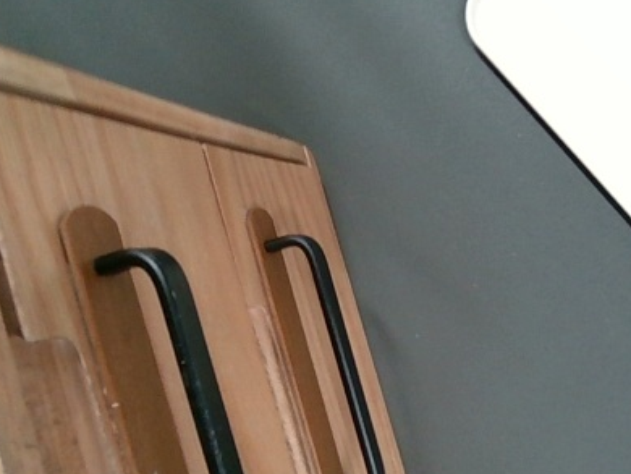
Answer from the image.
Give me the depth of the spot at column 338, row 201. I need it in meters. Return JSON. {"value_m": 0.491}
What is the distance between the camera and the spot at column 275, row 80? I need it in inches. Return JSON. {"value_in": 19.9}
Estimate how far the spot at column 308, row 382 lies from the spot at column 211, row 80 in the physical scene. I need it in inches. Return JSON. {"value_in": 11.0}
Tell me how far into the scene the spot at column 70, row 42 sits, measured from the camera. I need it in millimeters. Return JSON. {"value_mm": 577}
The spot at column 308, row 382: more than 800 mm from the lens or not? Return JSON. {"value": false}
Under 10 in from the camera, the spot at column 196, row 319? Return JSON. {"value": true}
